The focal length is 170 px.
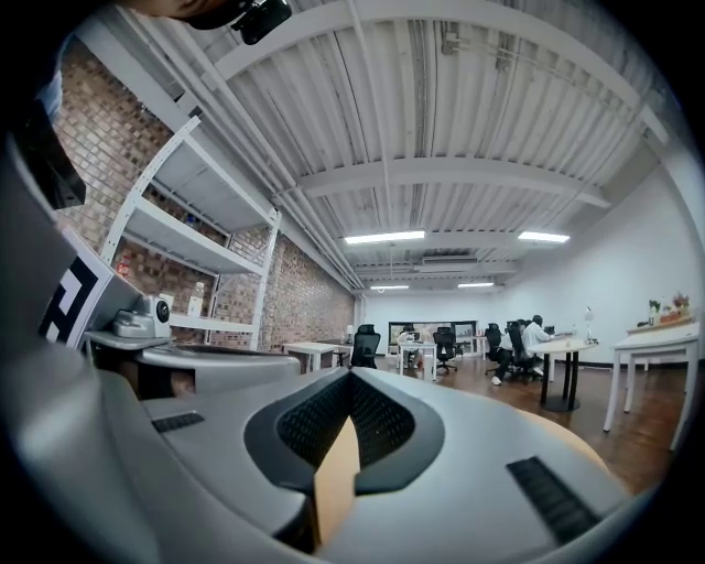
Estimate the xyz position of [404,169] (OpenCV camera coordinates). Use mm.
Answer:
(557, -1203, 1532)

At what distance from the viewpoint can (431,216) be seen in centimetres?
247.6

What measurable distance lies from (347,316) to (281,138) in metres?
4.58

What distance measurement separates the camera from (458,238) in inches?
108.13

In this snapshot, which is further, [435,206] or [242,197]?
[435,206]

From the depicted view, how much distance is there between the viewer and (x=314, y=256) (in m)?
3.08

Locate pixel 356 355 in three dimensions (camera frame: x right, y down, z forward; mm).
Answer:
(59, 1133, 2441)

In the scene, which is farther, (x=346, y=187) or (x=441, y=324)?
(x=441, y=324)

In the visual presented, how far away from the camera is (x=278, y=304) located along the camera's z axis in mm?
2099

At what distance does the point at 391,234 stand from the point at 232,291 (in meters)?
1.97

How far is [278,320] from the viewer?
81.97 inches

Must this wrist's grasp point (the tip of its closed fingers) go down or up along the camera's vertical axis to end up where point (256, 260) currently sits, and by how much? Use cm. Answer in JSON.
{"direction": "up", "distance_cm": 29.5}

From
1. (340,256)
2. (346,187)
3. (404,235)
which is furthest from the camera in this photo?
(340,256)

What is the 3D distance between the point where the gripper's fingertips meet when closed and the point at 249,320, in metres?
1.90

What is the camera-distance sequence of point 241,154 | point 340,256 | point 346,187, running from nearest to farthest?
1. point 241,154
2. point 346,187
3. point 340,256

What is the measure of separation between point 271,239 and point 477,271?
456.1 centimetres

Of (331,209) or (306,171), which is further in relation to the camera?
(331,209)

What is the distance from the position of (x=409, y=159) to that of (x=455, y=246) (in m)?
1.92

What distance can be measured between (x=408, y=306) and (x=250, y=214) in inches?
167.71

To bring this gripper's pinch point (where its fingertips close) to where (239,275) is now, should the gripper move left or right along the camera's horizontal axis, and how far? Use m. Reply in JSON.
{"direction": "left", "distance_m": 1.147}

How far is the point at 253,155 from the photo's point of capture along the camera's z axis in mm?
1177

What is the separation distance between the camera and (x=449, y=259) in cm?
341.5

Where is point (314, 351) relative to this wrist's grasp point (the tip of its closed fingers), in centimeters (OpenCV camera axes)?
(-48.6, 85.7, 192.9)

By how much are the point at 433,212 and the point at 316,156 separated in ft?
6.15

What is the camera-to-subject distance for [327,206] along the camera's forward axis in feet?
7.93

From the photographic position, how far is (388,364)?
13.296 ft

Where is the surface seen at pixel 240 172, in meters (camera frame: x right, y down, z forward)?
(-1.192, -1.169, 1.387)
